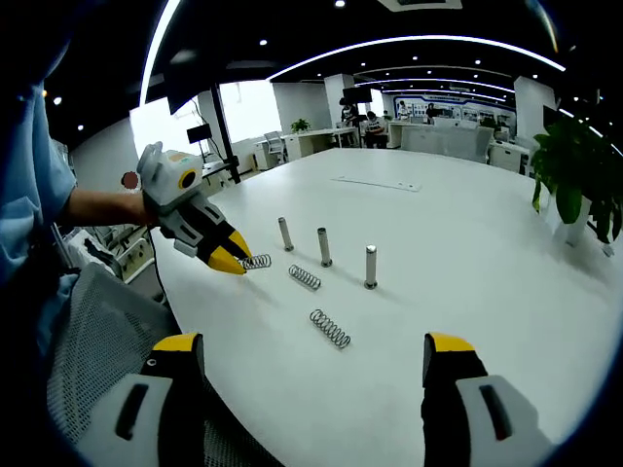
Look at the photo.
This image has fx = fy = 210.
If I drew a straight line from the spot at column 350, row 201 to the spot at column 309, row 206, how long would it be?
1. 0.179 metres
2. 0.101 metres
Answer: 2. 0.101 metres
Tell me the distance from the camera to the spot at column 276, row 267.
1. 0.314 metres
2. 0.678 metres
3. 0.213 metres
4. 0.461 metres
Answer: 1. 0.314 metres
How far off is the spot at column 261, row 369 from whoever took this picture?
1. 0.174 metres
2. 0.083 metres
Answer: 1. 0.174 metres
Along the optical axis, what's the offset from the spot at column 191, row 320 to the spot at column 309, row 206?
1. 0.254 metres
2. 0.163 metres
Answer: 1. 0.254 metres
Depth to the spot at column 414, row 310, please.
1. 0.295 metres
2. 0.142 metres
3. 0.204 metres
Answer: 3. 0.204 metres
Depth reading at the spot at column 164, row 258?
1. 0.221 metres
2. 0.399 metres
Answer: 2. 0.399 metres
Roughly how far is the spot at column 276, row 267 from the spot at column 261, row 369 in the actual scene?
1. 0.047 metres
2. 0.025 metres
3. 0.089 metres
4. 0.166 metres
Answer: 4. 0.166 metres
